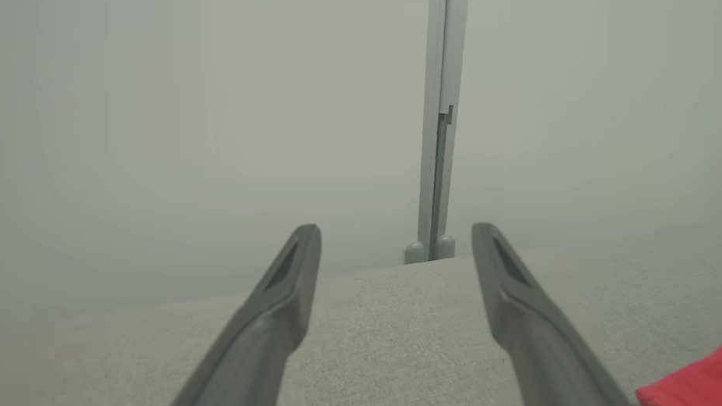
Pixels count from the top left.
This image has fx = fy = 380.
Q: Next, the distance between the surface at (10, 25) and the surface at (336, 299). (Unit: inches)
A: ~20.8 in
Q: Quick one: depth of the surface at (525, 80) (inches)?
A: ~26.9 in
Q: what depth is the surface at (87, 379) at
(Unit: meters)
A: ~0.291 m
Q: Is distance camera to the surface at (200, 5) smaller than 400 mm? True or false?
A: False
